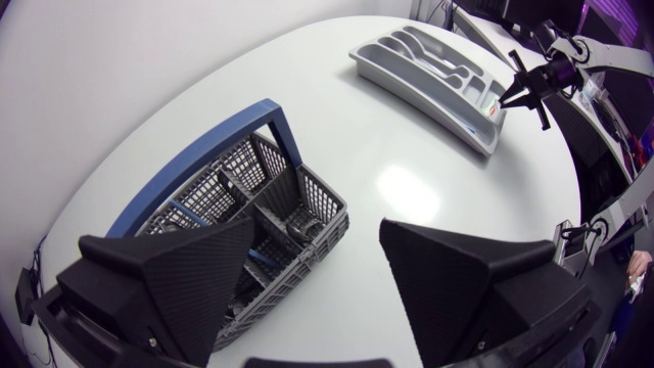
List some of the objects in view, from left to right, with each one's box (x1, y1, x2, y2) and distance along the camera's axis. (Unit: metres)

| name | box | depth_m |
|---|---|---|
| metal spoon | [286, 219, 320, 243] | 0.196 |
| gray cutlery tray | [349, 26, 506, 156] | 0.445 |

